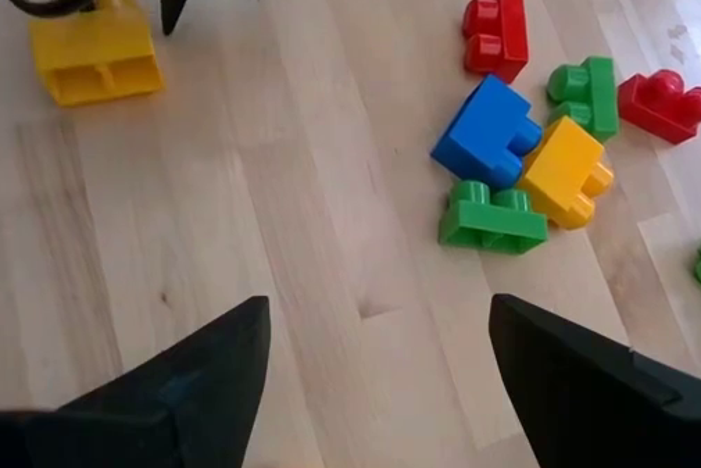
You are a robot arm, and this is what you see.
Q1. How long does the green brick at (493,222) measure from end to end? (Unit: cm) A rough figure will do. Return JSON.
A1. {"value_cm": 7}

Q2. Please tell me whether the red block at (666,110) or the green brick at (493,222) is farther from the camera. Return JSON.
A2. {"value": "red block"}

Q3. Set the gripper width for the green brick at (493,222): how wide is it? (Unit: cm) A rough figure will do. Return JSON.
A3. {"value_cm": 4}

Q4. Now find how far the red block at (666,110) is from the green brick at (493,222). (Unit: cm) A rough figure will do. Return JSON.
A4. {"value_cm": 20}

